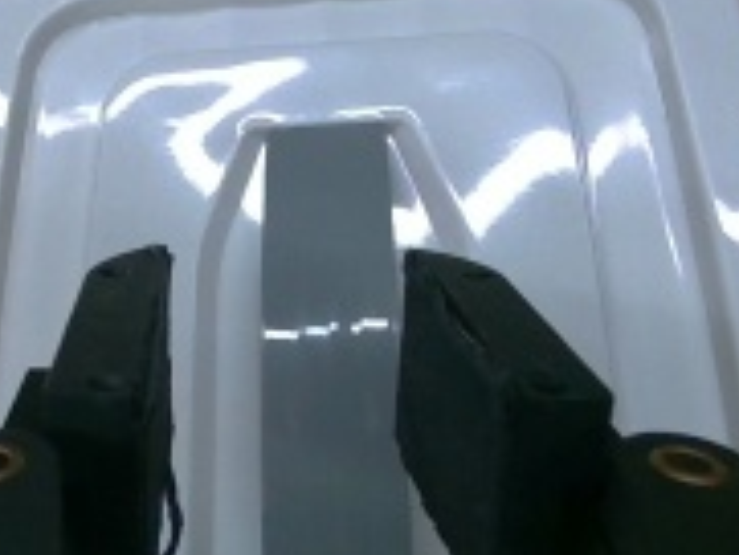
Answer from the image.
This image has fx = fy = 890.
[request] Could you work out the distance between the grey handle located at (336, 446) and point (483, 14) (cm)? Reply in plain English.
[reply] Straight line: 10.1 centimeters.
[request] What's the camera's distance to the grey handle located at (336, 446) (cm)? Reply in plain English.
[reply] It's roughly 15.0 centimeters from the lens.
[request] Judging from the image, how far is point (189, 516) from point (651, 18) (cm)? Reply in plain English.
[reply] About 13.6 centimeters, straight-line.
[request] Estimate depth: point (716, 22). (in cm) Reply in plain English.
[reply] 19.0 centimeters, roughly.
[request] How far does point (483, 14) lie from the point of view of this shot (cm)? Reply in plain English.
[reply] Approximately 19.7 centimeters.
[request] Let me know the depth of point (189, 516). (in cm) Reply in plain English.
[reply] Approximately 16.4 centimeters.
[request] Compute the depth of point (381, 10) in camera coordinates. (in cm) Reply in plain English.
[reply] Its depth is about 19.7 centimeters.
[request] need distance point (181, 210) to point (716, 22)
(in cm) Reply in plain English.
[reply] That's roughly 11.4 centimeters.
